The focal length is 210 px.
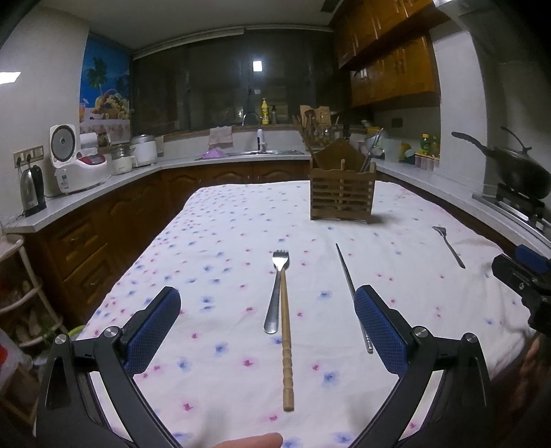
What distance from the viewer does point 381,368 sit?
141 mm

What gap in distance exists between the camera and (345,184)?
0.42 meters

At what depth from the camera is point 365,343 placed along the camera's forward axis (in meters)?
0.17

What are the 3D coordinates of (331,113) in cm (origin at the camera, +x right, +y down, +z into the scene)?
(67.0, -114.1, 185.5)

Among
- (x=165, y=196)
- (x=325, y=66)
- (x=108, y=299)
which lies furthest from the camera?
(x=325, y=66)

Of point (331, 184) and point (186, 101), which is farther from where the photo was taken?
point (186, 101)

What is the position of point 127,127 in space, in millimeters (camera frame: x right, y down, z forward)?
(-1503, -1082, 1791)

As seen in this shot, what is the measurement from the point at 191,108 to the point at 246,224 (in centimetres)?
202.2

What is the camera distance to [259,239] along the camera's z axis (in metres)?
0.39

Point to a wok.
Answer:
(517,169)

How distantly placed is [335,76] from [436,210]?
1942 mm

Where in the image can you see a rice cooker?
(74, 162)

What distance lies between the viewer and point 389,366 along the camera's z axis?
0.06 meters

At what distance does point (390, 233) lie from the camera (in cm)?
38.6

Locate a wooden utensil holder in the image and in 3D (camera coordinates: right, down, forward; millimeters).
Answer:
(342, 200), at (167, -57, 441)

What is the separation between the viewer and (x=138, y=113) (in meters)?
1.85

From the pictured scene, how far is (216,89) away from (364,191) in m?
2.06

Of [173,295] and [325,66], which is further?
[325,66]

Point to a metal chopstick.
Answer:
[352, 291]

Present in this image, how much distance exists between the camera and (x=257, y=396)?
133 millimetres

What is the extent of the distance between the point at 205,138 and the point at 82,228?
1.47 m

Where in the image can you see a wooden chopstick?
[286,345]

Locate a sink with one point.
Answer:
(266, 152)
